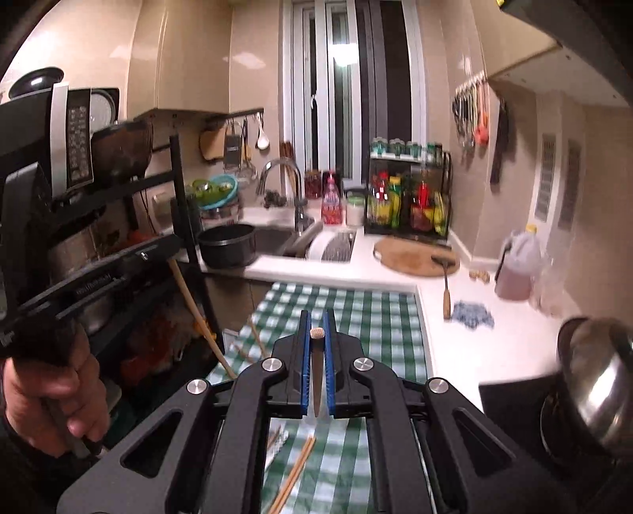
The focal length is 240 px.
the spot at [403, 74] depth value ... 37 in.
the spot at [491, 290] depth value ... 26 in.
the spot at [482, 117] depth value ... 22 in.
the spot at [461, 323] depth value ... 21 in.
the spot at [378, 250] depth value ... 36 in.
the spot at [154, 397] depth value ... 26 in.
